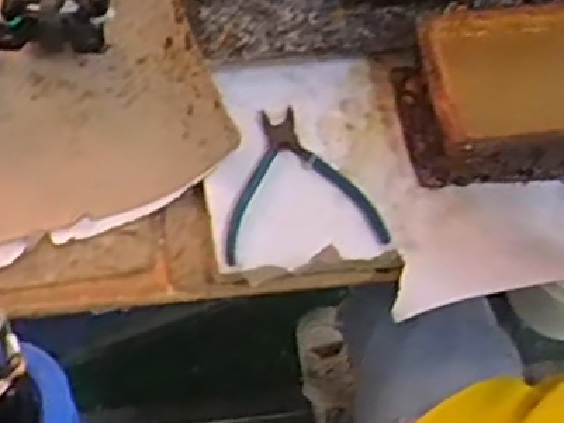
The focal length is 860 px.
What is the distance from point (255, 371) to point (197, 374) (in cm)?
9.6

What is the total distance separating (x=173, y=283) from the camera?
691mm

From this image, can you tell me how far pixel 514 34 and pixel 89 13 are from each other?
0.37m

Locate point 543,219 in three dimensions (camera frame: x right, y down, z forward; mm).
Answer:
(213, 7, 696)

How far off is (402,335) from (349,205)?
0.13 meters

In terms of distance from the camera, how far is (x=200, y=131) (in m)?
0.71

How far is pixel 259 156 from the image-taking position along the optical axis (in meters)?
0.71

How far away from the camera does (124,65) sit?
78.2 cm

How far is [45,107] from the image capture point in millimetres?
765

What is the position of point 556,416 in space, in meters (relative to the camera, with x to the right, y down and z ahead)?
(0.194, 0.145, 0.604)

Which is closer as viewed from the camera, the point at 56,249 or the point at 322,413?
the point at 56,249

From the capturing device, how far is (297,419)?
52.72 inches

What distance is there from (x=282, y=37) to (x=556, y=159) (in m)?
0.26

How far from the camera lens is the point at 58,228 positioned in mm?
723

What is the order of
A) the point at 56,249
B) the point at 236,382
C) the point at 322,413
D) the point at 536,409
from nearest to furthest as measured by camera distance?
the point at 536,409
the point at 56,249
the point at 322,413
the point at 236,382

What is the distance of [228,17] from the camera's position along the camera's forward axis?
2.561 feet

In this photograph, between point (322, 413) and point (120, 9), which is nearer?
point (120, 9)

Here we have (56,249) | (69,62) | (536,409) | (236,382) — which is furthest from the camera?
(236,382)

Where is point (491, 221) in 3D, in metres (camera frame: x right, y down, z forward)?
(0.171, 0.008, 0.695)

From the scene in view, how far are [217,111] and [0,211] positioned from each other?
0.21 m

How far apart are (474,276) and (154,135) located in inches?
11.61

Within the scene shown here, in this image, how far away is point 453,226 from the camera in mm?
692

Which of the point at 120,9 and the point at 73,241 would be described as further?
the point at 120,9
